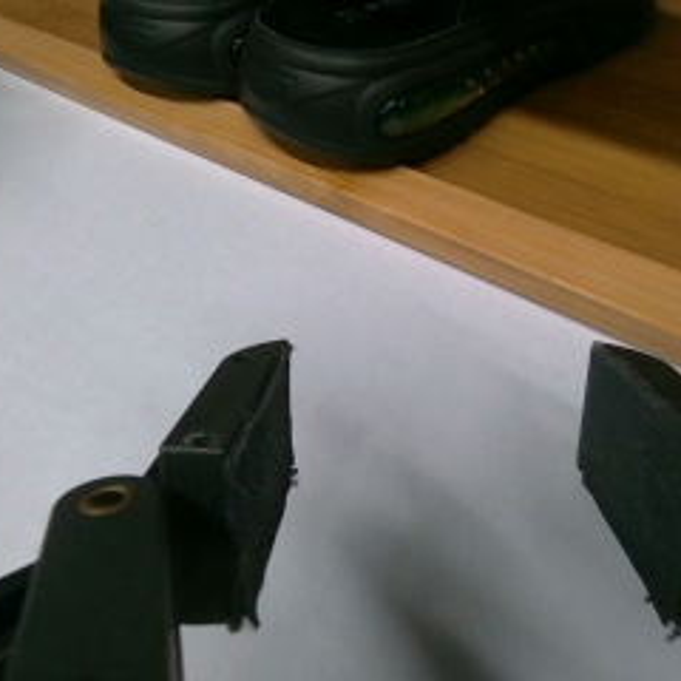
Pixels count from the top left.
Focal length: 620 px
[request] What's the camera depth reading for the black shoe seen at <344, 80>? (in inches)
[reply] roughly 6.5 inches
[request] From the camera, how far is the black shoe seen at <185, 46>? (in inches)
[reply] roughly 7.9 inches
